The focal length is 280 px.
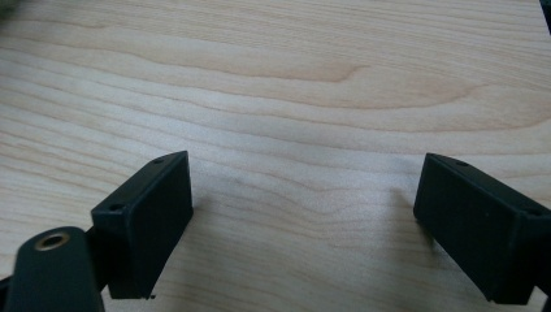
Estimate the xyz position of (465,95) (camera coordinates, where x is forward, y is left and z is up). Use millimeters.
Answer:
(128, -87, 27)

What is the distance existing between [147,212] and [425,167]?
7.9 centimetres

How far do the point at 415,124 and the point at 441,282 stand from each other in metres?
0.063

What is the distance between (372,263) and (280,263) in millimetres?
32

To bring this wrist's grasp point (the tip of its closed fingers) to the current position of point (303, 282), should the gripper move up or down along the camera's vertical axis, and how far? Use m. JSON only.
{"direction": "down", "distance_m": 0.036}

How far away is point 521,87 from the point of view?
0.129 meters

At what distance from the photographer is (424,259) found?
9.8 centimetres

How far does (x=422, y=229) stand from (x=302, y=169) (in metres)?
0.049

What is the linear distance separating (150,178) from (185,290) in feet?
0.156

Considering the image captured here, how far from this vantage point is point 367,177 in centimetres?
11.1

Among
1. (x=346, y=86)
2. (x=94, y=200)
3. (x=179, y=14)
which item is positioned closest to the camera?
(x=94, y=200)

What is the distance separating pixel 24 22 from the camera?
153mm

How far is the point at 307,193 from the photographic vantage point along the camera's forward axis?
0.357 ft

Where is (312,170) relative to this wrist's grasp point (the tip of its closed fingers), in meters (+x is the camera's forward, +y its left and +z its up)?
(0.000, -0.006, 0.000)

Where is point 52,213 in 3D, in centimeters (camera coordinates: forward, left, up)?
(10.7, 8.5, -2.2)

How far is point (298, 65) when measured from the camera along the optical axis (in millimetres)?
136

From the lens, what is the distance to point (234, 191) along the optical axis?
0.109m

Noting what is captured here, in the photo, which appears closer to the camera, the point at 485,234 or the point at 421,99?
the point at 485,234

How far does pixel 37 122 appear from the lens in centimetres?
12.4

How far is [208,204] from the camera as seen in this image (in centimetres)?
10.7

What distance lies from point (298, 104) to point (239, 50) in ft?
0.143

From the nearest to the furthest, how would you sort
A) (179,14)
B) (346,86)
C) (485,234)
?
(485,234) → (346,86) → (179,14)

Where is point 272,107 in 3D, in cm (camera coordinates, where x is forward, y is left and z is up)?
(12.6, 0.1, 2.1)

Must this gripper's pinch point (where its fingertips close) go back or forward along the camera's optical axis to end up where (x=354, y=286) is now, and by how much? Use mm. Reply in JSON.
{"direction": "back", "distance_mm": 18}

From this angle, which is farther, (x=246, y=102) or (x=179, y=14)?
(x=179, y=14)

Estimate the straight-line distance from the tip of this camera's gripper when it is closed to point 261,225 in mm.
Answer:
25

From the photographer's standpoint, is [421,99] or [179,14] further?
[179,14]
